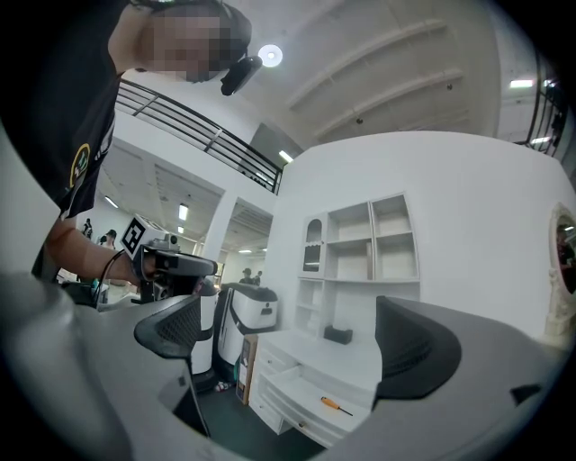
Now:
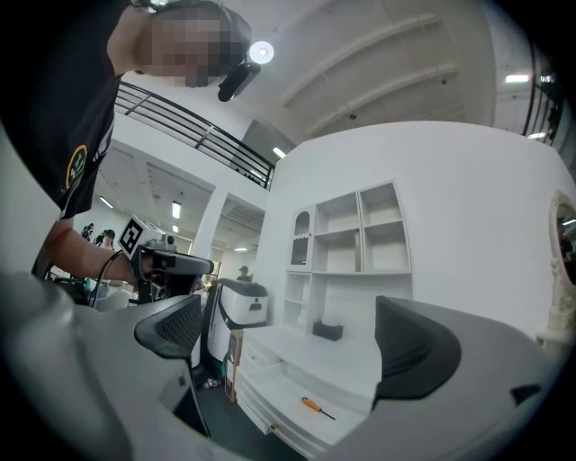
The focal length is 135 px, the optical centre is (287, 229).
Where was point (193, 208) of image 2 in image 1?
[202, 211]
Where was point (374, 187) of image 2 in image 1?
[386, 198]
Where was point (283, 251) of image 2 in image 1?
[294, 257]
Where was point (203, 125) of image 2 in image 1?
[212, 128]
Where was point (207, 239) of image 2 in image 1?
[217, 243]
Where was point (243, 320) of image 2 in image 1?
[254, 324]
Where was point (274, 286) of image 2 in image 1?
[283, 291]
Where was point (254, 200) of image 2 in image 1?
[262, 204]
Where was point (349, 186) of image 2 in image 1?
[360, 197]
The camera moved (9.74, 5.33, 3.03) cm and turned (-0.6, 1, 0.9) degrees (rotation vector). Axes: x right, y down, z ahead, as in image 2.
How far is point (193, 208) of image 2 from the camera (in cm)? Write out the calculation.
Match in image 1: (202, 211)
Lens distortion: too large to triangulate
Depth by eye ≈ 281.6 cm
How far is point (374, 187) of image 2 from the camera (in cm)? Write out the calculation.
Match in image 1: (386, 198)
Lens distortion: too large to triangulate
Depth by eye ≈ 90.0 cm
